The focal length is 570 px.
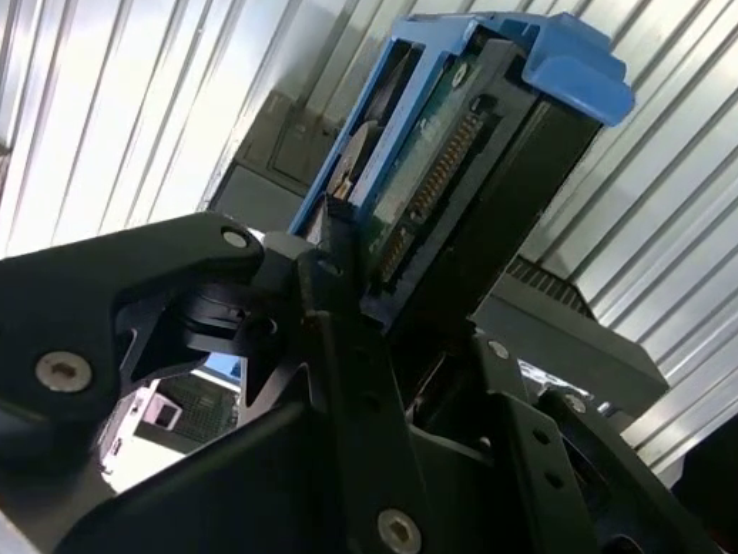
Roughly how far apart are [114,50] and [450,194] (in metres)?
0.45

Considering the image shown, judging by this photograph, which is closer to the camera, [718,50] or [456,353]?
[456,353]

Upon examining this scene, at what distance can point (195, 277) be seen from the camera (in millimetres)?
96

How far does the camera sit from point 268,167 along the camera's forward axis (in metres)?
0.35

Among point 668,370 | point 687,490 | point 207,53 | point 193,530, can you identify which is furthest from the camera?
point 687,490

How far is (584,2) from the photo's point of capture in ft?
1.48

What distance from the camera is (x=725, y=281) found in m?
0.59

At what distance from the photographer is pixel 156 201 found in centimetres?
53.8

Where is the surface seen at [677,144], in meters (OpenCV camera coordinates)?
(0.274, -0.118, 0.513)

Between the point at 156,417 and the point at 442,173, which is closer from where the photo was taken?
the point at 442,173

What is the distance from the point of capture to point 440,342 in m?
0.13

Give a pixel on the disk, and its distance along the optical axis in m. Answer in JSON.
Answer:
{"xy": [462, 188], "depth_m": 0.114}

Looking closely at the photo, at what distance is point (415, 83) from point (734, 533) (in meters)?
1.14

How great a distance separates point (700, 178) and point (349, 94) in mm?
330

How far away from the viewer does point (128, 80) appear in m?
0.48

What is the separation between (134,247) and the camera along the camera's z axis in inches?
3.63

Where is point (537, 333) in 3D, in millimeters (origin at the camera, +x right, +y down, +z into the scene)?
(119, 40, 404)

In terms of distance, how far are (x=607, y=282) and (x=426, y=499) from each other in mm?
570
